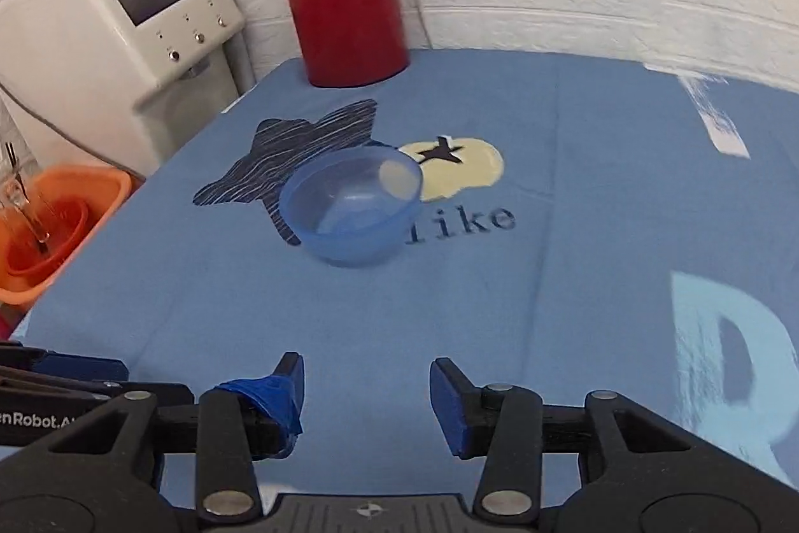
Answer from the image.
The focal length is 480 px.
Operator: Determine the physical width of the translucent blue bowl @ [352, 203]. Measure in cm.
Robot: 9.8 centimetres.
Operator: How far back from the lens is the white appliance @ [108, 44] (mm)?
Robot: 496 millimetres.
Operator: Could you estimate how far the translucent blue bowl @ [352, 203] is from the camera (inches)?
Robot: 15.2 inches.
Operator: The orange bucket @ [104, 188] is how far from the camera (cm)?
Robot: 68.8 centimetres.
